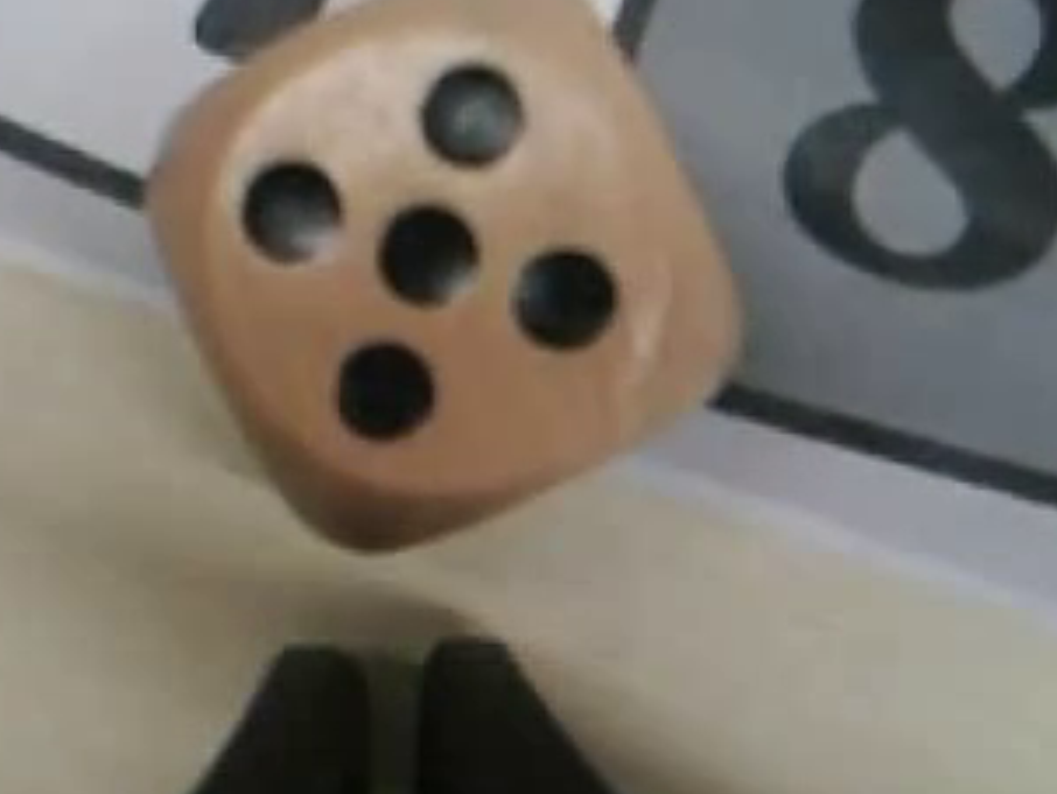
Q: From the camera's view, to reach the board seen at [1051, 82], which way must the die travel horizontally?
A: Right.
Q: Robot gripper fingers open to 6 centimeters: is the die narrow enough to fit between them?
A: Yes.
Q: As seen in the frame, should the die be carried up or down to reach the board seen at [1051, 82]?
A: Up.
